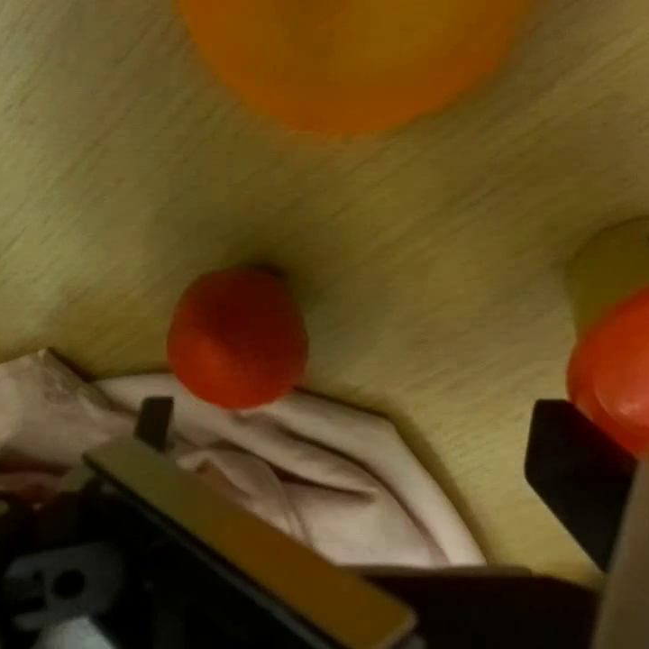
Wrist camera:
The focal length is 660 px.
width of the red strawberry plush toy?
Answer:
4.2 centimeters, roughly.
Depth of the red strawberry plush toy from the viewer?
Answer:
It's 18.6 centimeters away.
